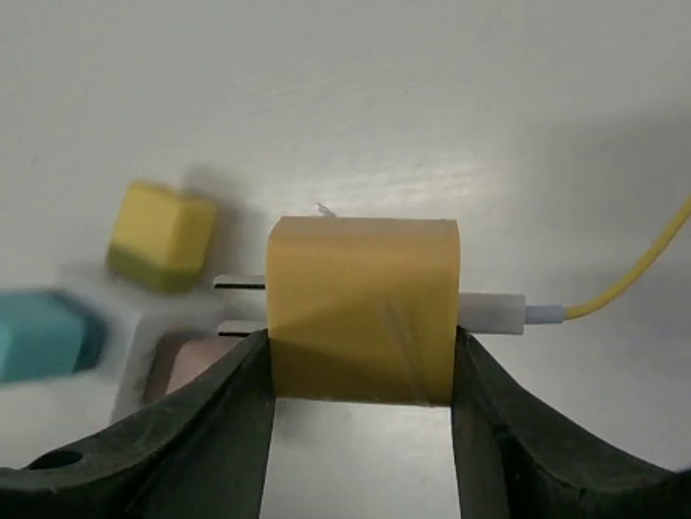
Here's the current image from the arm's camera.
1. If the teal plug at [16, 336] is towed to the left on screen, is it being pulled toward the cube at [163, 227]?
no
2. When shrinking the frame from the left edge only, which survives the crop longest, the teal plug at [16, 336] or the cube at [163, 227]?
the cube
